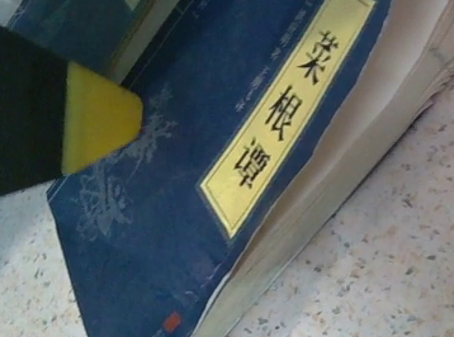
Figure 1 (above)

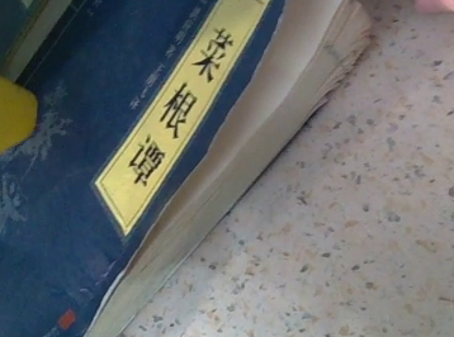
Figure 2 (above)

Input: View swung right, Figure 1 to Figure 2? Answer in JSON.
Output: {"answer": "yes"}
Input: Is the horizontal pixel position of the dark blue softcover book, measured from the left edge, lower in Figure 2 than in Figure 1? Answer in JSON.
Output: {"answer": "yes"}
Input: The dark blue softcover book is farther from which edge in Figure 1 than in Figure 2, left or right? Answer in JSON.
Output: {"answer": "left"}
